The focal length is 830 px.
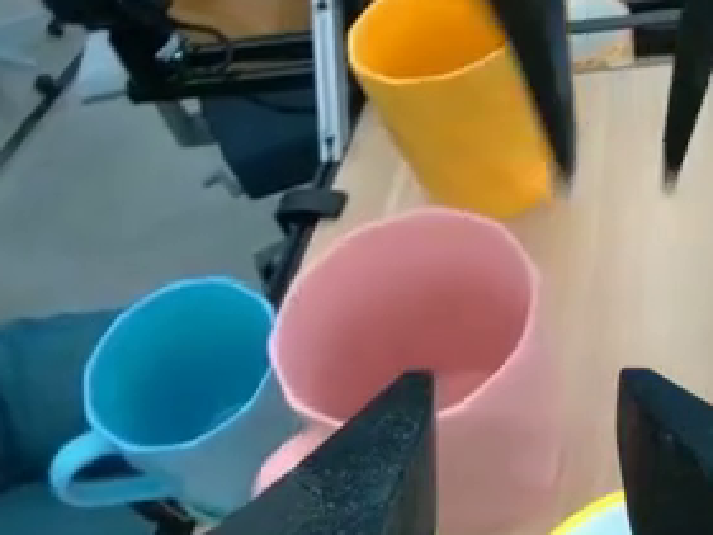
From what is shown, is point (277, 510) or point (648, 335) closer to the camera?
point (277, 510)

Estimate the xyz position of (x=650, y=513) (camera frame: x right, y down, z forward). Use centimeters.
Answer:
(3.3, 2.8, 8.9)

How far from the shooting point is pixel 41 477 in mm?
751

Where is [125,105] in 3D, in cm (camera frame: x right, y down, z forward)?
(-68.1, -48.7, 255.1)

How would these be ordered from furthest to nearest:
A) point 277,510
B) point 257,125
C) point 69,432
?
1. point 257,125
2. point 69,432
3. point 277,510

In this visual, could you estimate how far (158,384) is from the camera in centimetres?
40.6

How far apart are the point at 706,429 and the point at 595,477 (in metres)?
0.396

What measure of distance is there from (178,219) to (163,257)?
0.408 ft

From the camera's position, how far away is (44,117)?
8.761 ft

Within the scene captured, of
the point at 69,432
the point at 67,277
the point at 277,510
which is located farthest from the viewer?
the point at 67,277

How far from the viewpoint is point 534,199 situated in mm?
401

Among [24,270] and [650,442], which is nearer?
[650,442]

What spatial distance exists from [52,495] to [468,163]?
50.1 centimetres

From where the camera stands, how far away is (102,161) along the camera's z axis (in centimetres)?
238.8

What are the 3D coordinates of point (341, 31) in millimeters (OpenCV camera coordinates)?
(-11, -207, 726)

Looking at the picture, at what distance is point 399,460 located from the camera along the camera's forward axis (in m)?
0.077

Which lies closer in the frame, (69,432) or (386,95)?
(386,95)

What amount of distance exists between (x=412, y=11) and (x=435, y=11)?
1.1 cm

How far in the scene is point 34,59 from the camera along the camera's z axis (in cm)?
282.8

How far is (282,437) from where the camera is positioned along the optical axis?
37.0cm

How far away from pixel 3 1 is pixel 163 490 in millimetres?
3415

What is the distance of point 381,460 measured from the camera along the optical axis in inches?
3.05

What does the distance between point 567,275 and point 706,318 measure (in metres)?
0.099
